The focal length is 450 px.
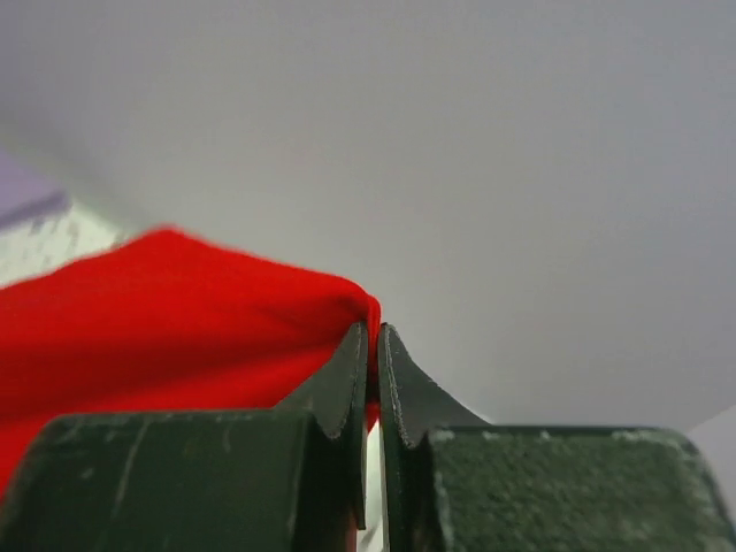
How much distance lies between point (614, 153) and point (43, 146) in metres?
0.81

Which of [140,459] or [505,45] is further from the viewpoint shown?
[505,45]

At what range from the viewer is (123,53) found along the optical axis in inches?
22.11

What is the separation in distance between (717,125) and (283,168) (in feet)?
1.46

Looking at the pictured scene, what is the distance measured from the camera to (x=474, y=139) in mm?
457

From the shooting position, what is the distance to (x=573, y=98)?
413 mm

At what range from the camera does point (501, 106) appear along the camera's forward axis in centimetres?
43.5

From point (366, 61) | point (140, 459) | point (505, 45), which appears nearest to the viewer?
point (140, 459)

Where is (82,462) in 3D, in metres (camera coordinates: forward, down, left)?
(0.032, 0.013, 0.021)

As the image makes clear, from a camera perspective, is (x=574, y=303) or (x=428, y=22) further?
(x=574, y=303)

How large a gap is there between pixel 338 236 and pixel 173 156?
0.26 m

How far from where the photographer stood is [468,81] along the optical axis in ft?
1.43

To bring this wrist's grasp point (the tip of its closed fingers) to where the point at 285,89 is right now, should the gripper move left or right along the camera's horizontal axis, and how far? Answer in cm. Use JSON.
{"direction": "left", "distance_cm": 10.1}

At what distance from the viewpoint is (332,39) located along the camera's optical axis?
1.510 ft

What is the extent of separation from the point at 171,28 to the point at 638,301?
1.991 ft

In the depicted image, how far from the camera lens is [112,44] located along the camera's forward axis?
56.1cm

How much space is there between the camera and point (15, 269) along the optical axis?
23.58 inches

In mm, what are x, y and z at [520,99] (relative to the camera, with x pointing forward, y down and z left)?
(428, -175, -136)

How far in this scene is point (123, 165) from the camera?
25.91 inches

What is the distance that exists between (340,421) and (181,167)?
0.63 metres

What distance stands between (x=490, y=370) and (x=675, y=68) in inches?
15.01

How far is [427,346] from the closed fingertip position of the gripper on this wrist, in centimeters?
47.4

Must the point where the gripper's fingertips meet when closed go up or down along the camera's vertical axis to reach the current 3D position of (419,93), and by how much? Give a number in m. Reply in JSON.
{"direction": "up", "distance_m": 0.209}

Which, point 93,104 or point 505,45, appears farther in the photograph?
point 93,104

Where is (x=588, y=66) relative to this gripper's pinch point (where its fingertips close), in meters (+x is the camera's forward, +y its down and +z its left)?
(0.249, -0.211, -0.189)

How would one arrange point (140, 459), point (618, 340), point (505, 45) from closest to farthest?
point (140, 459) → point (505, 45) → point (618, 340)

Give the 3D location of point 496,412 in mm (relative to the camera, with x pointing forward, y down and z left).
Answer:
(626, 179, -165)
